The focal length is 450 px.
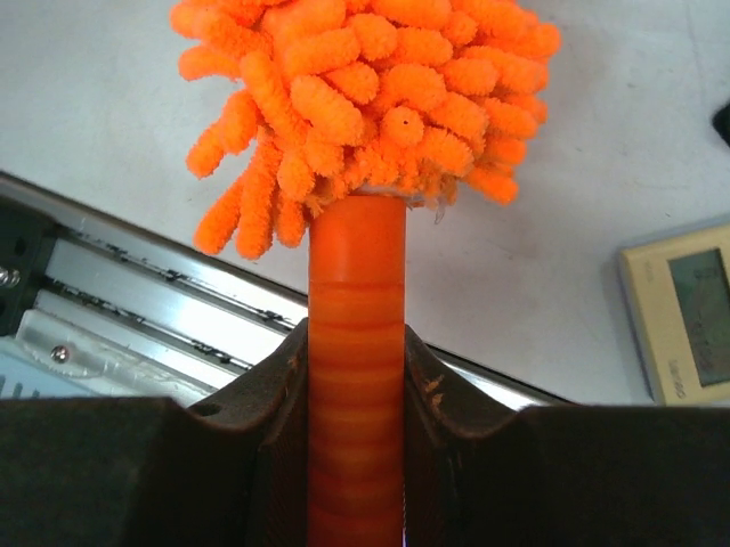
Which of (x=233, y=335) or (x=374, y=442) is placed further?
(x=233, y=335)

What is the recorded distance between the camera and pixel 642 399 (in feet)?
0.712

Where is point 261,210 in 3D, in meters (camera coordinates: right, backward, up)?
(-0.024, -0.105, 0.016)

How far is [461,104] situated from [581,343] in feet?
0.532

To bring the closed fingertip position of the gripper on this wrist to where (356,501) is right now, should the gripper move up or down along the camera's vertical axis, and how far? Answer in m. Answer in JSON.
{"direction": "down", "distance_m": 0.037}

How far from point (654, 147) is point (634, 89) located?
2.9 centimetres

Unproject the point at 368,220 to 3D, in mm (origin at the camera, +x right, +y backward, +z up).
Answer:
(1, -110, 14)

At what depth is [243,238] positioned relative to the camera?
10.4cm

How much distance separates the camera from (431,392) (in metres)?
0.088

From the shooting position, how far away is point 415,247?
0.742 ft

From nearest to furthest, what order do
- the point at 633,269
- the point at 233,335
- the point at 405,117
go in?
the point at 405,117
the point at 633,269
the point at 233,335

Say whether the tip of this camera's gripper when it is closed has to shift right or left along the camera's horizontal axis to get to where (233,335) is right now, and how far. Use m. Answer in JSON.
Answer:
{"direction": "left", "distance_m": 0.067}

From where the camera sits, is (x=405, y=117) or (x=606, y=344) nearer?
(x=405, y=117)

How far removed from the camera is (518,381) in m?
0.225

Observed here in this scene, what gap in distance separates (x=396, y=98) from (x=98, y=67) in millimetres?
218

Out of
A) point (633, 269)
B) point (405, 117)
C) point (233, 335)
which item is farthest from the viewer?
point (233, 335)

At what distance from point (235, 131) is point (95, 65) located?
201mm

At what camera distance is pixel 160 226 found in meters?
0.240

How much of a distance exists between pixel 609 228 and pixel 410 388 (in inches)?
6.62

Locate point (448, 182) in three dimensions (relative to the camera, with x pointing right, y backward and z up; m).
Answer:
(0.022, -0.117, 0.025)

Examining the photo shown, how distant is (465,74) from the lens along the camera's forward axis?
0.101m

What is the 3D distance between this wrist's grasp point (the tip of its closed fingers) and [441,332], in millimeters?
87

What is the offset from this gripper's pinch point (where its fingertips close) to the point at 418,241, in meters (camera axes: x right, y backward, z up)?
(0.029, -0.076, 0.036)

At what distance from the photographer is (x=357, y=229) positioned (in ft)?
0.360

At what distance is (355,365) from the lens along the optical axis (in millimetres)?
109

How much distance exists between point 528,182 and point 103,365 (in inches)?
9.51

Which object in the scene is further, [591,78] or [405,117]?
[591,78]
